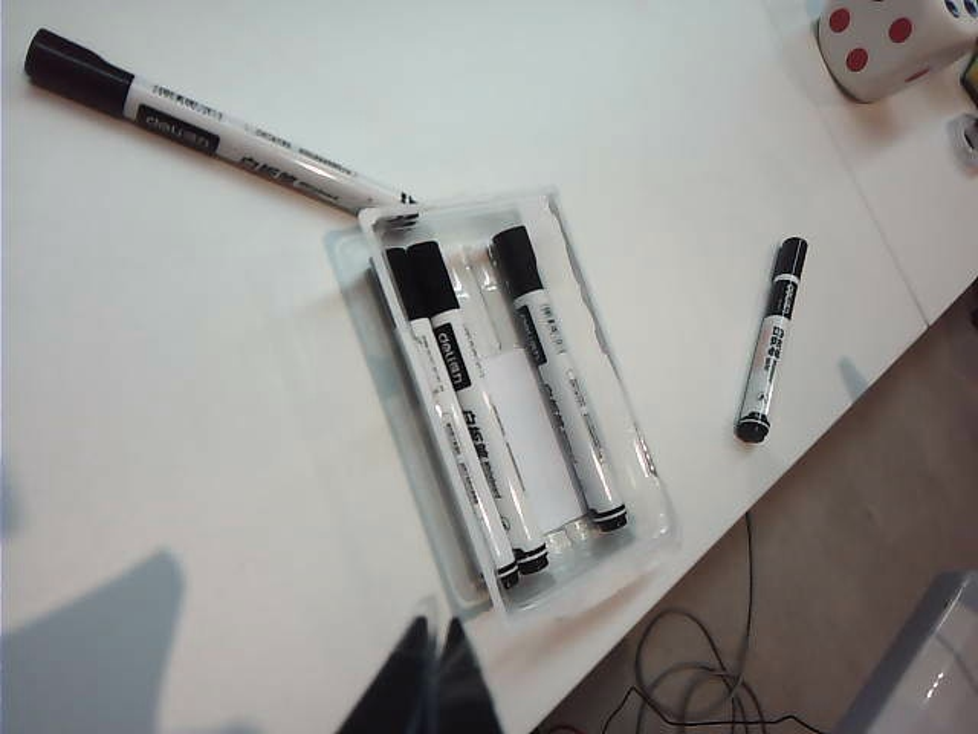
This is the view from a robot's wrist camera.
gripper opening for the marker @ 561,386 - 1.7 centimeters.
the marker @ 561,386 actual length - 14.1 centimeters.
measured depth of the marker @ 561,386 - 30.8 centimeters.
